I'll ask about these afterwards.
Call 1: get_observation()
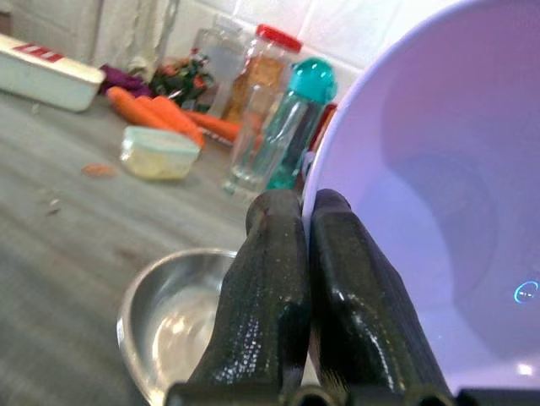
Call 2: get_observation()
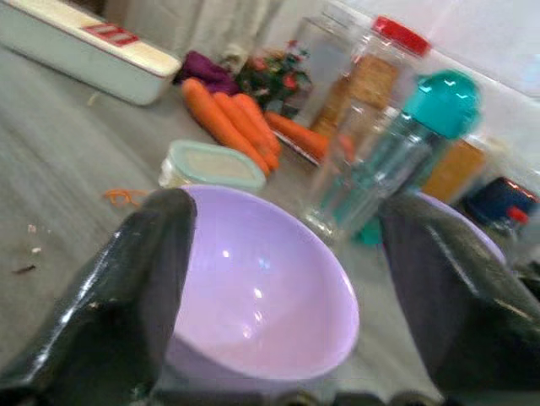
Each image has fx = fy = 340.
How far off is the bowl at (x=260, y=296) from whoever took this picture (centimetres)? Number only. 23.9
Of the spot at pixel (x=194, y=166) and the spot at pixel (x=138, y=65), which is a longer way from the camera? spot at pixel (x=138, y=65)
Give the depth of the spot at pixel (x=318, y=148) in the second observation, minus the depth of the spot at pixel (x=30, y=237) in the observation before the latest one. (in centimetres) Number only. 29.3
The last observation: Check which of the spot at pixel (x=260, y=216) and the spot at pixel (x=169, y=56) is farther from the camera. spot at pixel (x=169, y=56)
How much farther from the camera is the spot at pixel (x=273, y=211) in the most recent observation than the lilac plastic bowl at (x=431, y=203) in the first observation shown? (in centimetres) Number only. 12.0
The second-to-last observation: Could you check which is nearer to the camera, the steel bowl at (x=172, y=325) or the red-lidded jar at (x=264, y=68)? steel bowl
